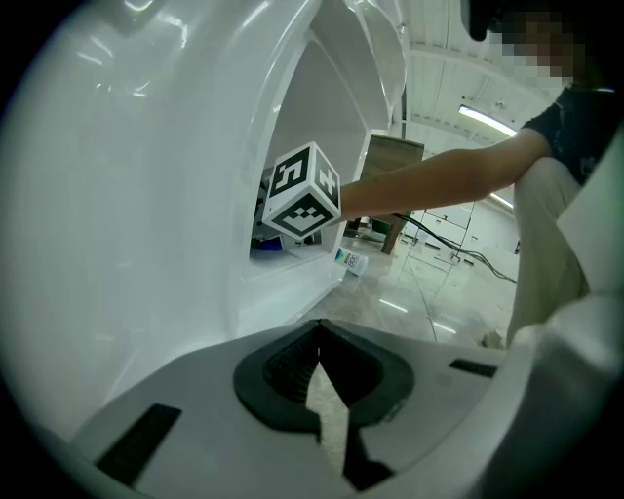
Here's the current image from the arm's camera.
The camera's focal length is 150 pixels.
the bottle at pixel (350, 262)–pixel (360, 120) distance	38.2 cm
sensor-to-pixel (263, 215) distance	15.1 cm
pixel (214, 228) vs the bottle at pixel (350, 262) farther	the bottle at pixel (350, 262)
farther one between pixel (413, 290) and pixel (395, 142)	pixel (395, 142)
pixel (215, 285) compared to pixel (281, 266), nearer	pixel (215, 285)
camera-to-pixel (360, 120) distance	23.5 cm
